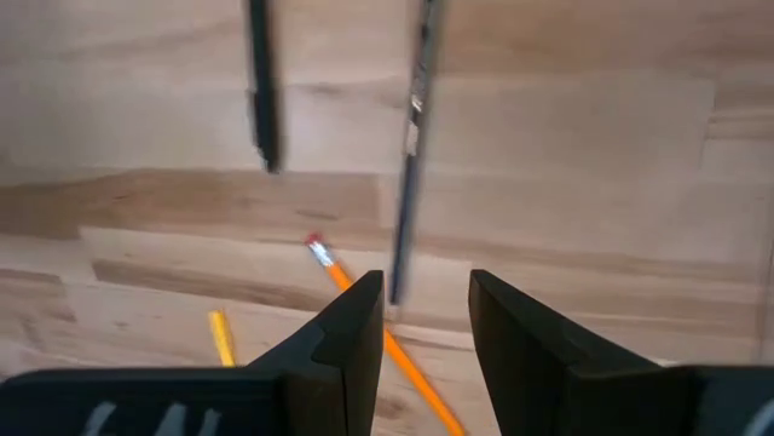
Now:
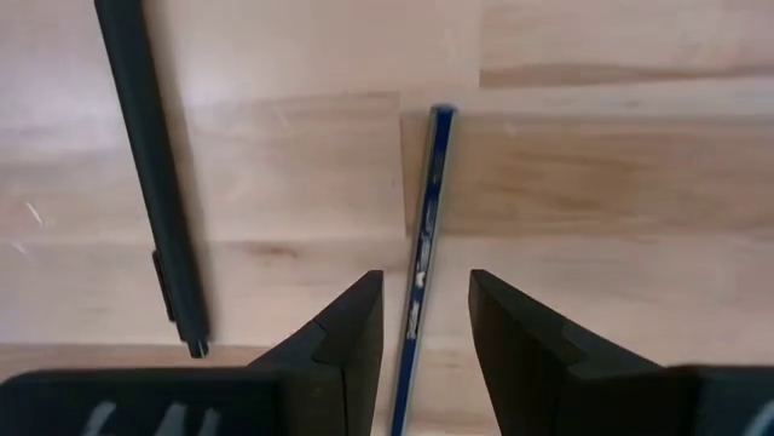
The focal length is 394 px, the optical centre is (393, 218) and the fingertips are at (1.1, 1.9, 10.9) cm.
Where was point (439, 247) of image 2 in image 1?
[432, 82]
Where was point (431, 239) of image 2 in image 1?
[426, 75]
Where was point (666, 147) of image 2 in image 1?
out of view
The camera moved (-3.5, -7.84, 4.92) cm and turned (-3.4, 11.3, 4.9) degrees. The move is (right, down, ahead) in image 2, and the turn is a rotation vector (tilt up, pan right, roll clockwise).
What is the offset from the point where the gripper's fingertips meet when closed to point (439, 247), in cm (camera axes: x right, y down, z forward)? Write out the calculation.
In image 1: (432, 82)
Lens distortion: small
Without the rotation = (432, 82) rotated by (3.4, -11.3, -4.9) degrees = (341, 55)
Parallax in y = 55 - 247 = -192 px
Pixels from centre = 55 - 218 = -163 px
Depth = (focal length * move down - pixels from centre * move ahead) / parallax = (394 * (-7.84) - (-163) * 4.92) / (-192) = (-3088.96 - (-801.96)) / (-192) = -2287 / (-192) = 11.9 cm
Right of the camera = (x - centre x) * depth / focal length = (439 - 393) * 11.9 / 394 = 1.4 cm
Down from the camera = (y - centre y) * depth / focal length = (247 - 218) * 11.9 / 394 = 0.9 cm
From the fingertips = (right, down, depth) - fingertips = (1.4, 0.9, 11.9) - (1.1, 1.9, 10.9) = (0.3, -1.0, 1.0) cm
If I closed now, would that point be between the fingertips? maybe
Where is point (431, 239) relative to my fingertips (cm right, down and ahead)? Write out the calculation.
In image 1: (426, 75)
Lens distortion: small
Without the rotation = (426, 75) rotated by (3.4, -11.3, -4.9) degrees = (334, 48)
Parallax in y = 48 - 239 = -191 px
Pixels from centre = 48 - 218 = -170 px
Depth = (focal length * move down - pixels from centre * move ahead) / parallax = (394 * (-7.84) - (-170) * 4.92) / (-191) = (-3088.96 - (-836.4)) / (-191) = -2252.56 / (-191) = 11.8 cm
Right of the camera = (x - centre x) * depth / focal length = (431 - 393) * 11.8 / 394 = 1.1 cm
Down from the camera = (y - centre y) * depth / focal length = (239 - 218) * 11.8 / 394 = 0.6 cm
From the fingertips = (right, down, depth) - fingertips = (1.1, 0.6, 11.8) - (1.1, 1.9, 10.9) = (0.0, -1.3, 0.9) cm
If I closed now, would that point be between the fingertips? maybe
